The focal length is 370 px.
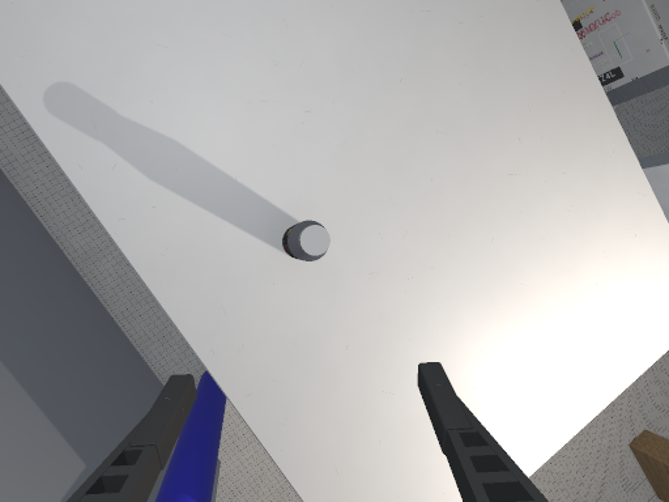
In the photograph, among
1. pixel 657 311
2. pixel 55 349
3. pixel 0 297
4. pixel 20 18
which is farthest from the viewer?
pixel 55 349

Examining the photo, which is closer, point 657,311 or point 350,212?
point 350,212

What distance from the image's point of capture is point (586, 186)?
57.8 centimetres

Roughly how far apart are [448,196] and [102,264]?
104.2cm

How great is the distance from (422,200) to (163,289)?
0.355 meters

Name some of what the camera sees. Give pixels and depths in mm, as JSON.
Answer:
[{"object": "bottle", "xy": [307, 241], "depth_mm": 360}]

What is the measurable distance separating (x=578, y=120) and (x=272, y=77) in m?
0.468

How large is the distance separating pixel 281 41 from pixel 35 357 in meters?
0.736

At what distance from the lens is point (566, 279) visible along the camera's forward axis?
57.2 cm

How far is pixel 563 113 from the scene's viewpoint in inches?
22.33

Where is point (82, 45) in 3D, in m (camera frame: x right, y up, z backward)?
(-0.286, 0.234, -0.420)

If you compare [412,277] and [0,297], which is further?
[0,297]

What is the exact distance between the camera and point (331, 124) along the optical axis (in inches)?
19.13

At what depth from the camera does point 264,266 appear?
0.469 metres

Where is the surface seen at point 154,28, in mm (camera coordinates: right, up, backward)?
(-212, 263, -437)

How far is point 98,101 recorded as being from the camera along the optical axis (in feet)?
1.393

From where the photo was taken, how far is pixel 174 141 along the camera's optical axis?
0.443 meters

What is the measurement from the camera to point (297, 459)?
481mm
